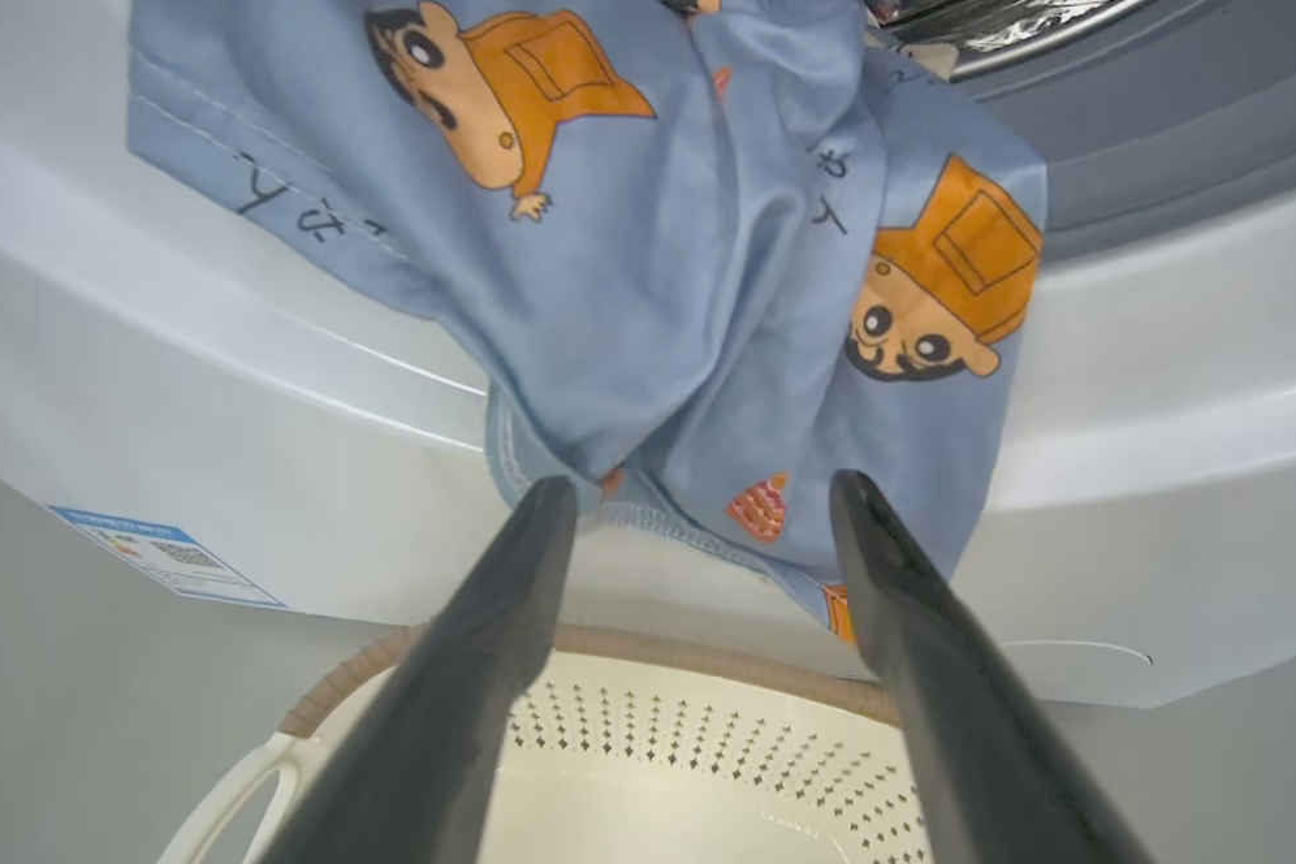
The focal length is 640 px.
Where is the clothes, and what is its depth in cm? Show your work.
Location: (669, 214)
Opposite edges: (132, 13), (1018, 360)
Apparent size = sqrt((1018 - 132)^2 + (360 - 13)^2) = 952 px
Real size: about 17.9 cm
Distance = focal length * real size / apparent size = 640 * 17.9 / 952 = 12.0 cm
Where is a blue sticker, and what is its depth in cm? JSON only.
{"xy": [171, 558], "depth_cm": 28.6}
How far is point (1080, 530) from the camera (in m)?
0.204
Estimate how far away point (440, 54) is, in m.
0.111
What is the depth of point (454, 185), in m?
0.103
